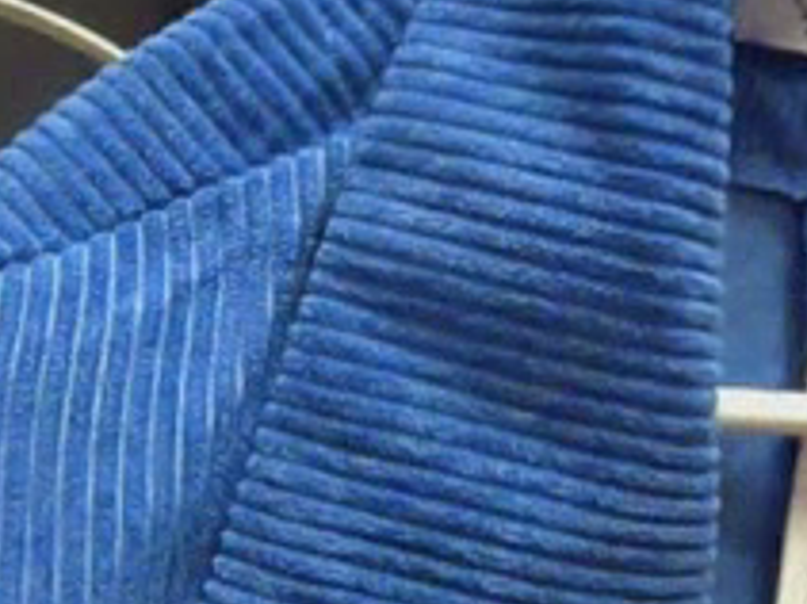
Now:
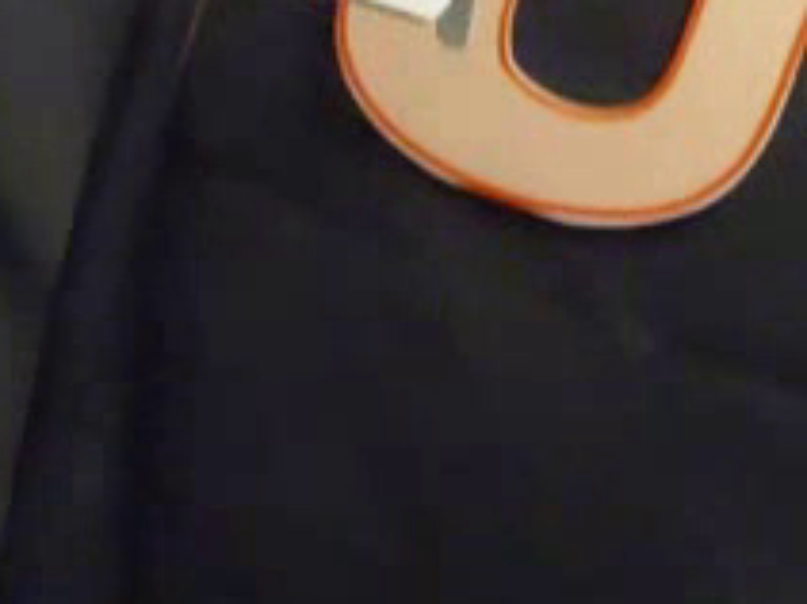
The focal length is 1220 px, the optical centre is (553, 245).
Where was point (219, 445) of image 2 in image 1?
out of view
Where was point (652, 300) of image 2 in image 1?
hidden
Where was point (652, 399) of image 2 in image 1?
out of view
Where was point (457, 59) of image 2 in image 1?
hidden
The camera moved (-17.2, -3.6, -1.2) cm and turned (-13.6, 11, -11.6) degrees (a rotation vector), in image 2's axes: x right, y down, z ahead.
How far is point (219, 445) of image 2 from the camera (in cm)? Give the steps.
Match in image 1: out of view, so can't triangulate
Depth by eye ~ 78.5 cm
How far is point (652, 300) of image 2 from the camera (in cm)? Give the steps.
Match in image 1: hidden, so can't triangulate
Depth by eye ~ 72.7 cm
